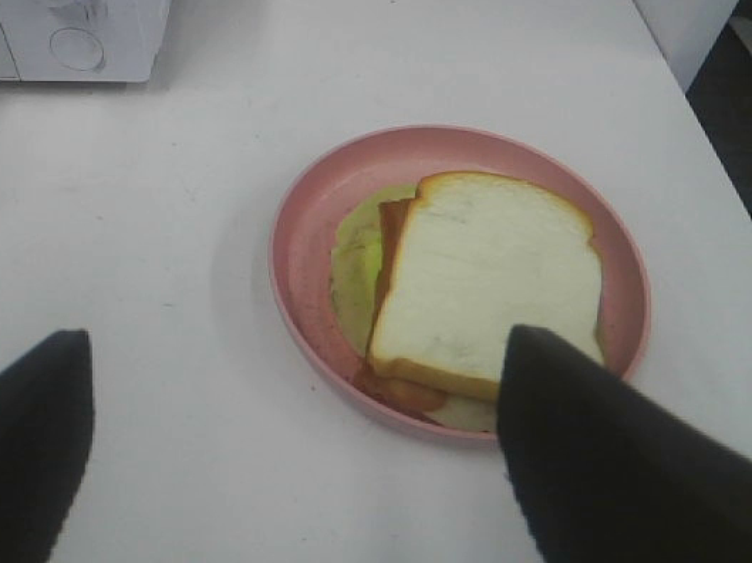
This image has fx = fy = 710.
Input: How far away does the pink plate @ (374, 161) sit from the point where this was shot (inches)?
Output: 18.2 in
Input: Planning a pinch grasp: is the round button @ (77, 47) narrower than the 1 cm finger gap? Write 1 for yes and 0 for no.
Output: 0
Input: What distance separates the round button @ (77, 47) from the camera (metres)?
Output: 0.489 m
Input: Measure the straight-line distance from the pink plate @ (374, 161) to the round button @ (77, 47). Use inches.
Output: 8.6 in
